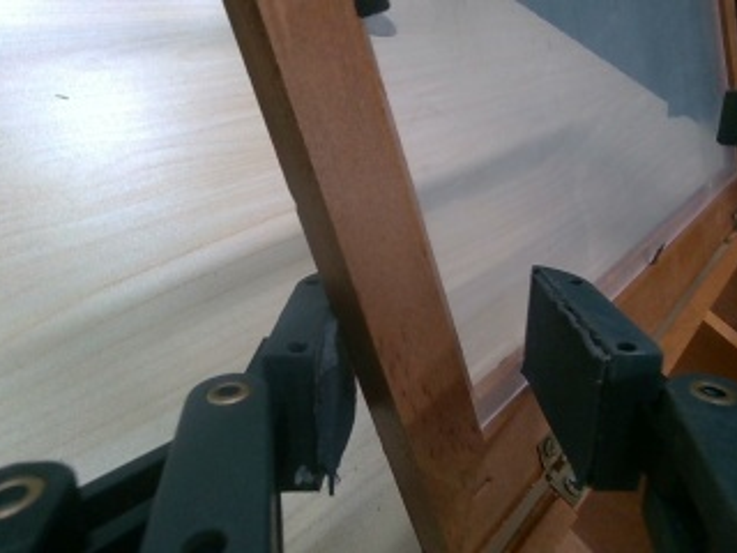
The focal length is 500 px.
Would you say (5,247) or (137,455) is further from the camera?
(5,247)

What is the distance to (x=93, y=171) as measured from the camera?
0.634 ft

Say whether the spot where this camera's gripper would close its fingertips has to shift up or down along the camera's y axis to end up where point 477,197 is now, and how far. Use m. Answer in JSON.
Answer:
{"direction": "up", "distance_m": 0.023}

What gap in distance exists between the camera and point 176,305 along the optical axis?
0.167 metres

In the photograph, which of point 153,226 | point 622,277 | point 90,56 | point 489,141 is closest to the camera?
point 489,141

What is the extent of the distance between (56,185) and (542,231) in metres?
0.169

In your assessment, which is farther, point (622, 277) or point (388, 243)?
point (622, 277)

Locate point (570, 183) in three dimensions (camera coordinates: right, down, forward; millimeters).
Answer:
(57, -26, 137)

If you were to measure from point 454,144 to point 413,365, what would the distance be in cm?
4.7

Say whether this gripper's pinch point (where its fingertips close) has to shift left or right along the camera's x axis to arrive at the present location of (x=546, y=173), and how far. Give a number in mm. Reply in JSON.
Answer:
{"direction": "right", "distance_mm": 32}

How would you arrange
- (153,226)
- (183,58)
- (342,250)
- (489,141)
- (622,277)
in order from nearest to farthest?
(342,250) < (489,141) < (622,277) < (153,226) < (183,58)

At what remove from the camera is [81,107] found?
0.704 feet

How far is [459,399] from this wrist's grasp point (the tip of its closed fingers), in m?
0.030

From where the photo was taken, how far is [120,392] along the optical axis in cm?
14.3

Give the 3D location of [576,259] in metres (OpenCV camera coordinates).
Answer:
(0.058, -0.005, 0.135)

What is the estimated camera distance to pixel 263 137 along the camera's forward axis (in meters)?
0.238

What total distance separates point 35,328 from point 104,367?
23 mm

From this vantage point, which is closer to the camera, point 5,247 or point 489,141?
point 489,141

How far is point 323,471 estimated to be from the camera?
2.96 inches

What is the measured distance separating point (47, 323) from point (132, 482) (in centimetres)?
11.0

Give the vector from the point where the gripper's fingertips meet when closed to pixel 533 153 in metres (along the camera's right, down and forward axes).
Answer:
(0.027, -0.037, 0.012)

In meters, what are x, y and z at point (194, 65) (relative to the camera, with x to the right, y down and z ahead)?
(-0.090, -0.109, 0.260)

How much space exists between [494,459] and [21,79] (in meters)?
0.240

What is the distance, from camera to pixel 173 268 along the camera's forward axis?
0.576 feet

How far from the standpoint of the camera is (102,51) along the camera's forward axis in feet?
0.802

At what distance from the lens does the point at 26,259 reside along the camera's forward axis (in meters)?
0.161

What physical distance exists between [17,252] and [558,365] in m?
0.166
